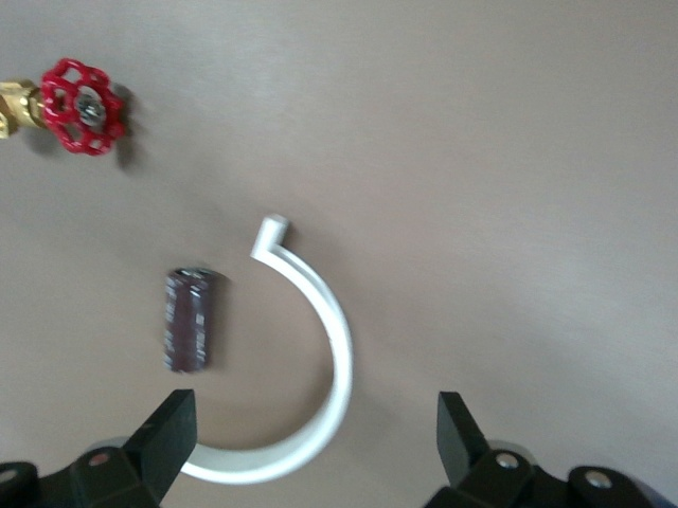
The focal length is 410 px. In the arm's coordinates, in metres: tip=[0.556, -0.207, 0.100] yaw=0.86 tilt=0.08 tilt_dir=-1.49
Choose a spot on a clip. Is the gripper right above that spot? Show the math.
Clip: pixel (341, 350)
Going straight down, the gripper lands at: (332, 342)
Error right in the image ≈ 0.006 m
Error up in the image ≈ -0.005 m
Image right, in the arm's axes = (cos(yaw), sin(yaw)) = (cos(0.86), sin(0.86)) = (0.652, 0.758)
Image up, in the arm's axes = (-sin(yaw), cos(yaw)) = (-0.758, 0.652)
Move = error right × image right + error up × image up = 0.006 × (0.652, 0.758) + (-0.005) × (-0.758, 0.652) = (0.008, 0.001) m
Target = tip + move = (0.556, -0.207) + (0.008, 0.001) = (0.564, -0.206) m
Distance to move = √(0.008² + 0.001²) = 0.008 m
Lined up (within 0.02 m)? 0.008 < 0.02, so yes
